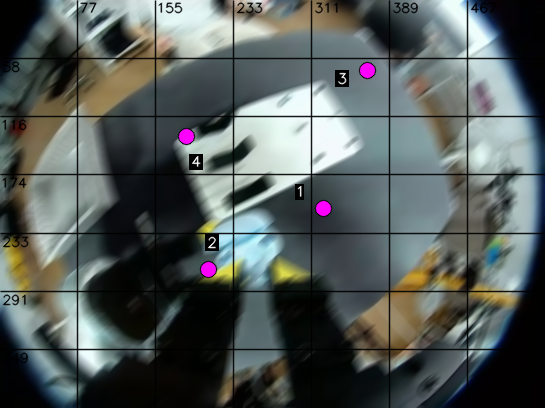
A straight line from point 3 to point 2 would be 59.3 cm long.
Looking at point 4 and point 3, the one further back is point 3.
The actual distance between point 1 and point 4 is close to 26.4 cm.
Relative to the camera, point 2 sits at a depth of 27.7 cm.
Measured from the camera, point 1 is 29.7 cm away.
